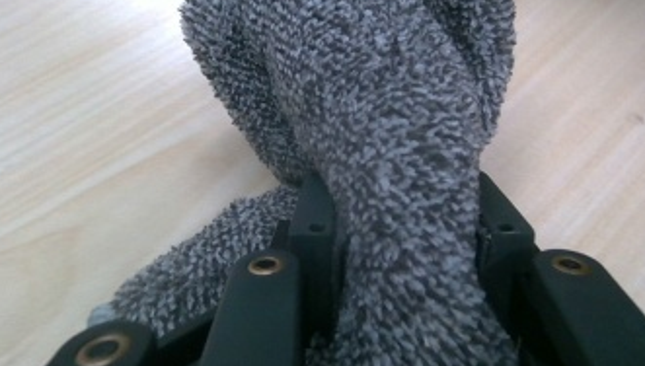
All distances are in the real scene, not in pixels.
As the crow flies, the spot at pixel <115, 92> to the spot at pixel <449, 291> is 15.5 cm.
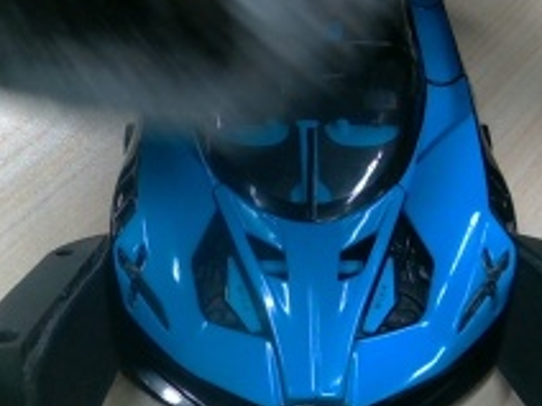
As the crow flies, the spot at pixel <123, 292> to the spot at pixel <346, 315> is 3.4 cm.
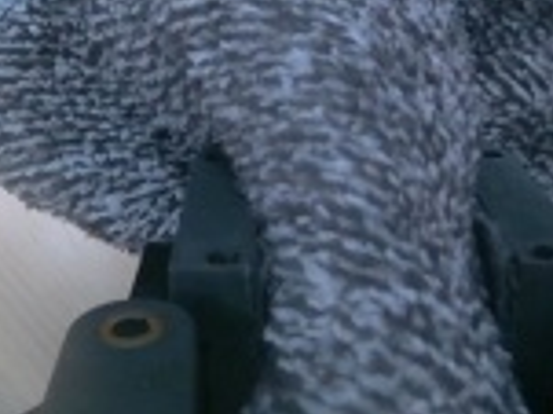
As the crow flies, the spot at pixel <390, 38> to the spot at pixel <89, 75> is 3.4 cm.
